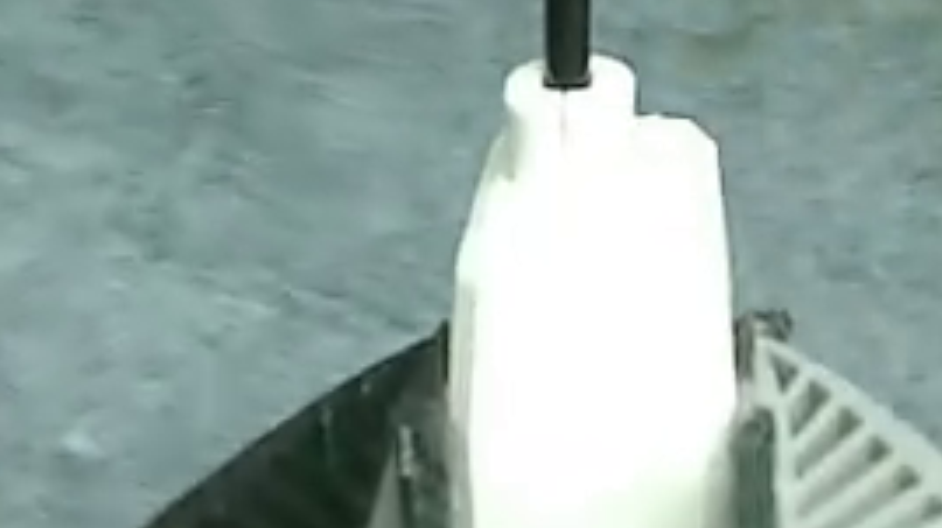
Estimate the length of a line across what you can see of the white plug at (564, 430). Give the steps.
Real size ≈ 2.2 cm
Edge pixels: (450, 434), (734, 425)
Size in pixels = √((734 - 450)² + (434 - 425)²) = 284 px
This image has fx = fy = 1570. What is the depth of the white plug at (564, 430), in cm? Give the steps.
Distance = focal length × real size / size in pixels = 1570 × 2.2 / 284 = 12.2 cm
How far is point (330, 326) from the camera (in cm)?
22.7
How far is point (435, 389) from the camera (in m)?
0.13
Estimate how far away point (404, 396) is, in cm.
12.3
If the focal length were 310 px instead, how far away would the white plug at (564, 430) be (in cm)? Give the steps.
Distance = focal length × real size / size in pixels = 310 × 2.2 / 284 = 2.4 cm
